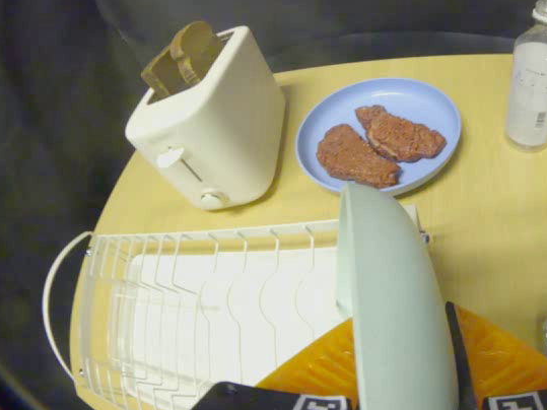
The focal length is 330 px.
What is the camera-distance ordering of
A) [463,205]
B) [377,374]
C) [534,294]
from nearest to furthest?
1. [377,374]
2. [534,294]
3. [463,205]

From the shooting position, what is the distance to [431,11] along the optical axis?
490mm

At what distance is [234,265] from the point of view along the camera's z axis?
363 mm

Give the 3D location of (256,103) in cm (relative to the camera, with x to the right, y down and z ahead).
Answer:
(-2.9, -14.2, 40.4)

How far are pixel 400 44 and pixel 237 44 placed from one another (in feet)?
1.337

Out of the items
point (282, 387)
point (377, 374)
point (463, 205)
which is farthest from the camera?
point (463, 205)

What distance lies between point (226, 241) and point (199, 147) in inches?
4.87

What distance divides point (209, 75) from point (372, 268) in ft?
1.080

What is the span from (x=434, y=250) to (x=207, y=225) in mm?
283

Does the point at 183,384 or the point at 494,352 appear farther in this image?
the point at 183,384

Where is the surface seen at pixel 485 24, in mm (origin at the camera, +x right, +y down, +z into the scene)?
(368, -408, 454)

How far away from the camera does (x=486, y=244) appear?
10.22 inches

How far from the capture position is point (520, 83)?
9.16 inches

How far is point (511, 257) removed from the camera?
240mm

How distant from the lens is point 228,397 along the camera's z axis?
0.258ft

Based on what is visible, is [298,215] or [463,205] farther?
[298,215]

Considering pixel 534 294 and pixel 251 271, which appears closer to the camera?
pixel 534 294

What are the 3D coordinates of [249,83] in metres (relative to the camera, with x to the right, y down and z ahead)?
(-0.041, -0.166, 0.393)

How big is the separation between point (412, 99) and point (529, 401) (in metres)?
0.431

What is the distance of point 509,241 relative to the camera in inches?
9.80

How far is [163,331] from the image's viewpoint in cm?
35.2

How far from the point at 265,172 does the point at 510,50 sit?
556 mm

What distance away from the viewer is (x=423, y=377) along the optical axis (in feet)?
0.208
